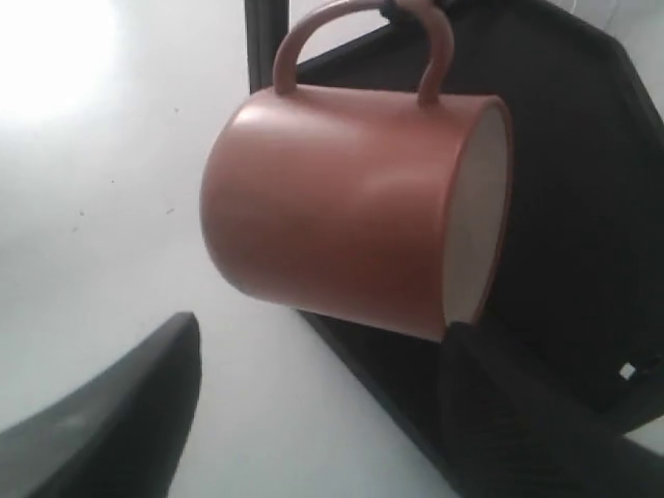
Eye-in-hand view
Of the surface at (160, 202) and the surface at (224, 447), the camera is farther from the surface at (160, 202).
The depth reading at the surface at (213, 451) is 325 mm.
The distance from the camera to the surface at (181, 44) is 593 mm.
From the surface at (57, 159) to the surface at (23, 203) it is 56 mm.
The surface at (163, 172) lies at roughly 474 mm from the camera.
